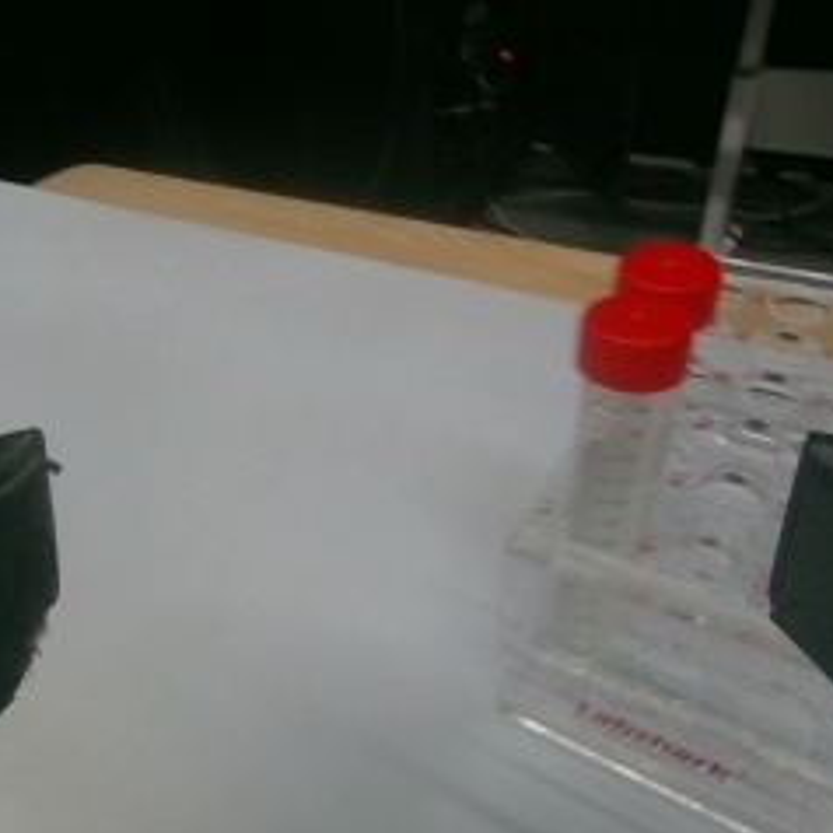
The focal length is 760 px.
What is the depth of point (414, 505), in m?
0.287
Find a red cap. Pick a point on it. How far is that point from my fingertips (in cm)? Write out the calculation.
Where the fingertips would meet: pixel (394, 463), depth: about 11.2 cm
Red cap: pixel (638, 330), depth: about 13.9 cm
Ahead = object depth - fingertip depth = 13.9 - 11.2 = 2.7 cm
Right of the fingertips: about 4.7 cm
Down from the fingertips: about -2.3 cm
Distance = sqrt(ahead^2 + right^2 + down^2) = sqrt(2.7^2 + 4.7^2 + (-2.3)^2) = 5.9 cm
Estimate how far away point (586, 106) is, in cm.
169.3
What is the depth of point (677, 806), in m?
0.193
